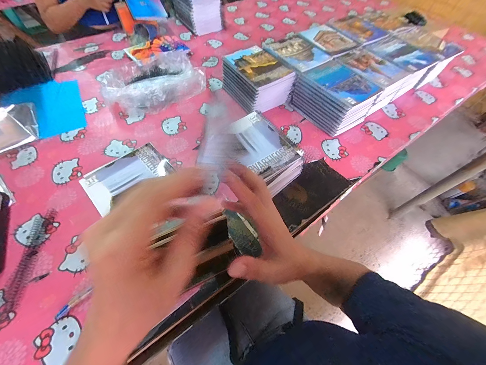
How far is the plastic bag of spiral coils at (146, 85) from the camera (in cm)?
71.8
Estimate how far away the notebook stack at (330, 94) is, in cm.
65.6
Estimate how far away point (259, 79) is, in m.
0.636
